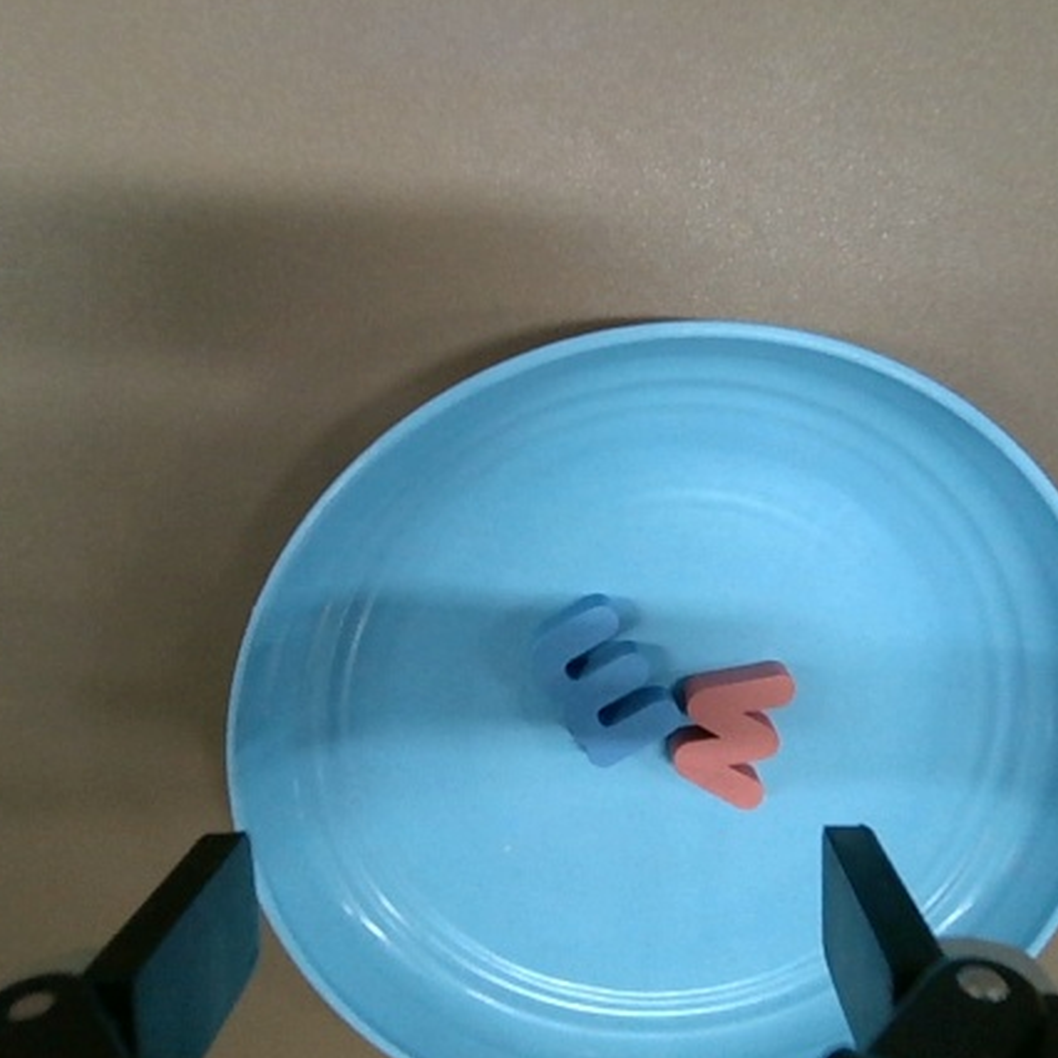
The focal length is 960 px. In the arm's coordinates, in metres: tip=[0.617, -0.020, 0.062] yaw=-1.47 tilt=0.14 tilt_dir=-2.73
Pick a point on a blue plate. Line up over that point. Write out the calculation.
Blue plate: at (425, 885)
Going straight down, the gripper lands at: (542, 694)
Offset right in the image ≈ -0.029 m
Offset up in the image ≈ -0.049 m
Image right, in the arm's axes = (cos(yaw), sin(yaw)) = (cos(-1.47), sin(-1.47)) = (0.101, -0.995)
Image up, in the arm's axes = (-sin(yaw), cos(yaw)) = (0.995, 0.101)
Move = offset right × image right + offset up × image up = -0.029 × (0.101, -0.995) + (-0.049) × (0.995, 0.101) = (-0.052, 0.024) m
Goal = tip + move = (0.617, -0.020) + (-0.052, 0.024) = (0.565, 0.004) m
Distance to move = √((-0.052)² + 0.024²) = 0.057 m
Lined up before moving (within 0.02 m)? 0.057 ≥ 0.02, so no
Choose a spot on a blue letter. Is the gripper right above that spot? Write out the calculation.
Blue letter: at (607, 679)
Going straight down, the gripper lands at: (542, 694)
Offset right in the image ≈ 0.015 m
Offset up in the image ≈ 0.003 m
Image right, in the arm's axes = (cos(yaw), sin(yaw)) = (cos(-1.47), sin(-1.47)) = (0.101, -0.995)
Image up, in the arm's axes = (-sin(yaw), cos(yaw)) = (0.995, 0.101)
Move = offset right × image right + offset up × image up = 0.015 × (0.101, -0.995) + 0.003 × (0.995, 0.101) = (0.005, -0.015) m
Goal = tip + move = (0.617, -0.020) + (0.005, -0.015) = (0.622, -0.035) m
Distance to move = √(0.005² + (-0.015)²) = 0.016 m
Lined up (within 0.02 m)? 0.016 < 0.02, so yes
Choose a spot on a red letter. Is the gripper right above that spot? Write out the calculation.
Red letter: at (731, 728)
Going straight down, the gripper lands at: (542, 694)
Offset right in the image ≈ 0.043 m
Offset up in the image ≈ -0.009 m
Image right, in the arm's axes = (cos(yaw), sin(yaw)) = (cos(-1.47), sin(-1.47)) = (0.101, -0.995)
Image up, in the arm's axes = (-sin(yaw), cos(yaw)) = (0.995, 0.101)
Move = offset right × image right + offset up × image up = 0.043 × (0.101, -0.995) + (-0.009) × (0.995, 0.101) = (-0.005, -0.044) m
Goal = tip + move = (0.617, -0.020) + (-0.005, -0.044) = (0.612, -0.064) m
Distance to move = √((-0.005)² + (-0.044)²) = 0.044 m
Lined up (within 0.02 m)? 0.044 ≥ 0.02, so no
